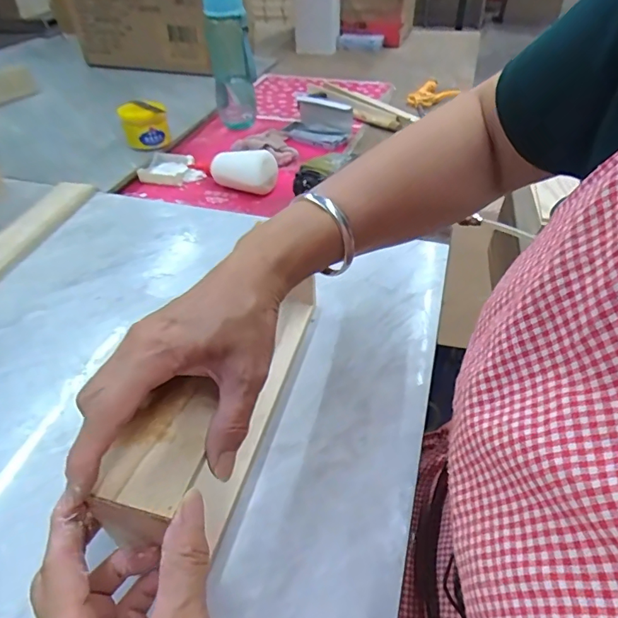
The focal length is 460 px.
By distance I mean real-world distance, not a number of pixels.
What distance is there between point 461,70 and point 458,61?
10.2cm

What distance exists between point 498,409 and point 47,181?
76.2 centimetres

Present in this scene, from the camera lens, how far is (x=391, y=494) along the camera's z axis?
0.344 m

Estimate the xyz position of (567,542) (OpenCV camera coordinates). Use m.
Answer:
(0.076, 0.068, 0.134)

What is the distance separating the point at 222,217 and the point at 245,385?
1.403 feet

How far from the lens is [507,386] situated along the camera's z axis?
0.568 feet

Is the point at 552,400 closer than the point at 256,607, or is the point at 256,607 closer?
the point at 552,400

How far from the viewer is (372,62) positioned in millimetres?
1271

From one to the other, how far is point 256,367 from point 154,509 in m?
0.090

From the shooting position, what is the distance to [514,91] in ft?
0.928

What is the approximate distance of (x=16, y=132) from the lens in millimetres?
841

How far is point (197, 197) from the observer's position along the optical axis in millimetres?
725

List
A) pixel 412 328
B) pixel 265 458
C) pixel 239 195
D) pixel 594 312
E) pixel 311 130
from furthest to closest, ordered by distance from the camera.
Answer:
pixel 311 130 → pixel 239 195 → pixel 412 328 → pixel 265 458 → pixel 594 312

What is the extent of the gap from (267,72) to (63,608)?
4.065 feet

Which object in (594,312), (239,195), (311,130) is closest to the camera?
(594,312)

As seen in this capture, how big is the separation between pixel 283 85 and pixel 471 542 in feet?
3.743

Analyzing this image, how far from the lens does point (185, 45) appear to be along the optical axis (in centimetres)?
109.7

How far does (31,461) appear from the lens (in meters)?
0.365

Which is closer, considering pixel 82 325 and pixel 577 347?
pixel 577 347

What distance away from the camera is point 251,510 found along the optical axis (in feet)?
1.097

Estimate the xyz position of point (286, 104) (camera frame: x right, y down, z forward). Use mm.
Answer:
(-50, -458, 1028)

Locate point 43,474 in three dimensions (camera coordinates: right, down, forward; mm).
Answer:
(-207, 129, 357)

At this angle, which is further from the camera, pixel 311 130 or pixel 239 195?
pixel 311 130
